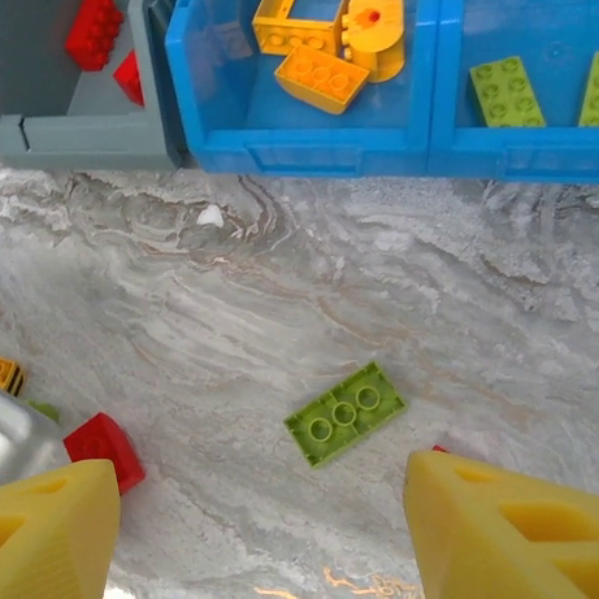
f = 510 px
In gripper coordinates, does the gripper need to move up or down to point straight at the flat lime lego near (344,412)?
Down
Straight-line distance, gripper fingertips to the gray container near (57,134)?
35.1cm
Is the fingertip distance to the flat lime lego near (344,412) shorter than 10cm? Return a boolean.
False
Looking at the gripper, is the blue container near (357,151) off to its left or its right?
Right
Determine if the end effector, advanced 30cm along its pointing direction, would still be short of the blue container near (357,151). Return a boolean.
False
